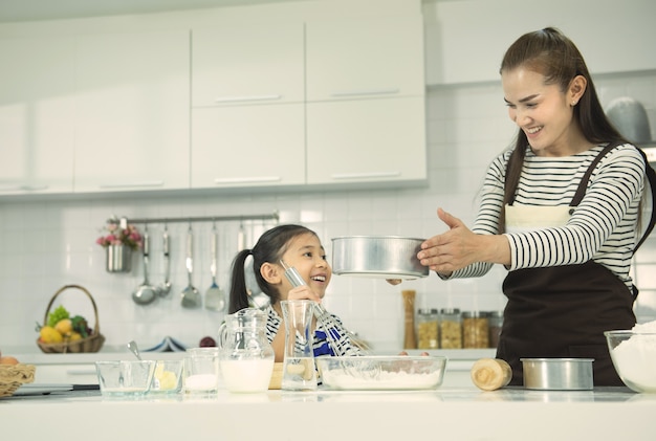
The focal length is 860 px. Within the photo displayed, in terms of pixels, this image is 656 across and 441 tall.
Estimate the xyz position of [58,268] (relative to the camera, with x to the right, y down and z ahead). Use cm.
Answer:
(-132, 24, 422)

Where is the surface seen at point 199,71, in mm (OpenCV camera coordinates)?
(-572, -664, 3850)

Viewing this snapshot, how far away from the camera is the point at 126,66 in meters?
3.90

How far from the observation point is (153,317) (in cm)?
409

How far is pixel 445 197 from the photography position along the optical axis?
3965mm

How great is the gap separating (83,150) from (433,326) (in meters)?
1.74

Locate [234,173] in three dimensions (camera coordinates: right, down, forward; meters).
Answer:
(-0.41, -0.21, 3.78)

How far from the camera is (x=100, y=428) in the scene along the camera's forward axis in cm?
114

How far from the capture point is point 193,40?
3.87m

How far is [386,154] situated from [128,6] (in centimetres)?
138

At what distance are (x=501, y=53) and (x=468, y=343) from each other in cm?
129

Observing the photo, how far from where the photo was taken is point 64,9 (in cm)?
402

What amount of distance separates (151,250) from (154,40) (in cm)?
100

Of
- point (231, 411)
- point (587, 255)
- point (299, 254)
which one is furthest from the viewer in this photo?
point (299, 254)

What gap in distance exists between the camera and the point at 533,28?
386cm

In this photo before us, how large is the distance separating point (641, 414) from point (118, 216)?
3.47m

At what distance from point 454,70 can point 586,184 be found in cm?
219

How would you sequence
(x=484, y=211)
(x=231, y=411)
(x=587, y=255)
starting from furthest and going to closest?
(x=484, y=211) > (x=587, y=255) > (x=231, y=411)

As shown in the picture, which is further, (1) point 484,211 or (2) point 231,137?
(2) point 231,137

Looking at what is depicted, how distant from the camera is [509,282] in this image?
1919mm

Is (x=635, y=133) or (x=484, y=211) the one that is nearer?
(x=484, y=211)

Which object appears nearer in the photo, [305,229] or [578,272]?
[578,272]

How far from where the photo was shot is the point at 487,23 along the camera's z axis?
3.88 meters
